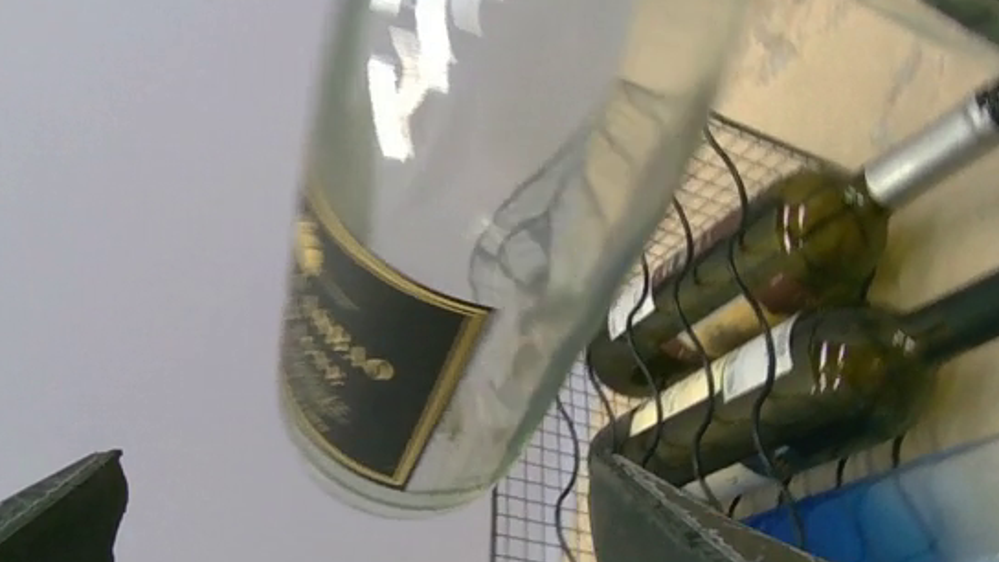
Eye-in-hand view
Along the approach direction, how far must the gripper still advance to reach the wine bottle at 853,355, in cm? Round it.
16
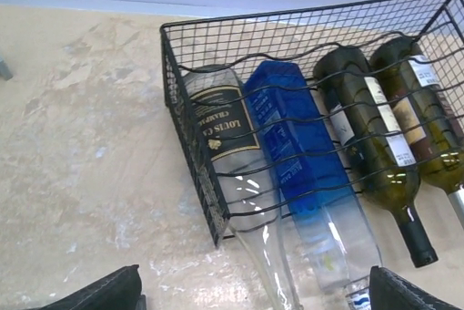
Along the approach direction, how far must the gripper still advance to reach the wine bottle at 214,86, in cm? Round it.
30
